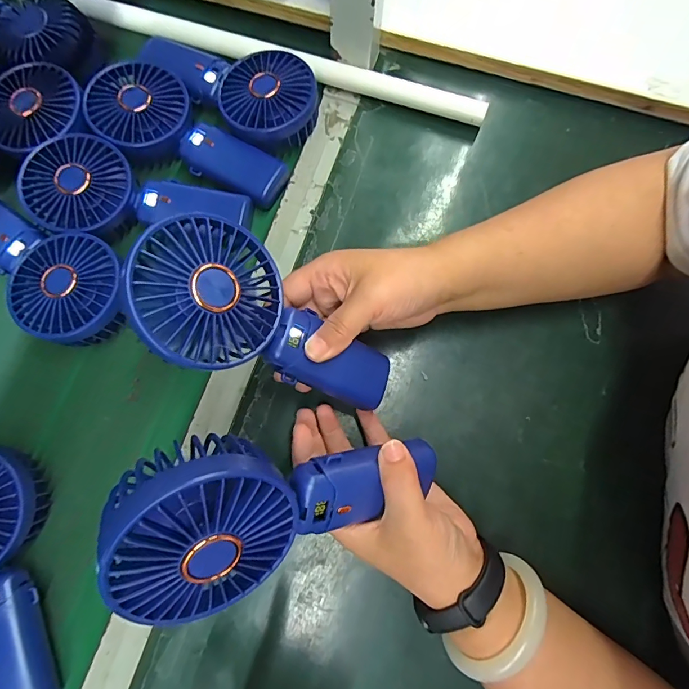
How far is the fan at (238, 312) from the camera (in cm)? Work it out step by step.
Endpoints: (123, 297), (389, 362)
True span ≈ 17.7 cm
Span in the image = √((389 − 123)² + (362 − 297)²) = 274 px
Focal length ≈ 430 px
Distance from the camera = focal length × true span / span in the image = 430 × 17.7 / 274 = 27.8 cm
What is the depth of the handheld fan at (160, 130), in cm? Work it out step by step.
Endpoints: (94, 75), (273, 203)
True span ≈ 19.6 cm
Span in the image = √((273 − 94)² + (203 − 75)²) = 220 px
Distance from the camera = focal length × true span / span in the image = 430 × 19.6 / 220 = 38.3 cm
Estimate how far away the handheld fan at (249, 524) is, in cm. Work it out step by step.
Endpoints: (107, 607), (379, 448)
True span ≈ 17.5 cm
Span in the image = √((379 − 107)² + (607 − 448)²) = 315 px
Distance from the camera = focal length × true span / span in the image = 430 × 17.5 / 315 = 23.9 cm
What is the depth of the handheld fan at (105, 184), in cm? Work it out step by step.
Endpoints: (19, 200), (250, 200)
True span ≈ 19.6 cm
Span in the image = 250 − 19 = 231 px
Distance from the camera = focal length × true span / span in the image = 430 × 19.6 / 231 = 36.5 cm
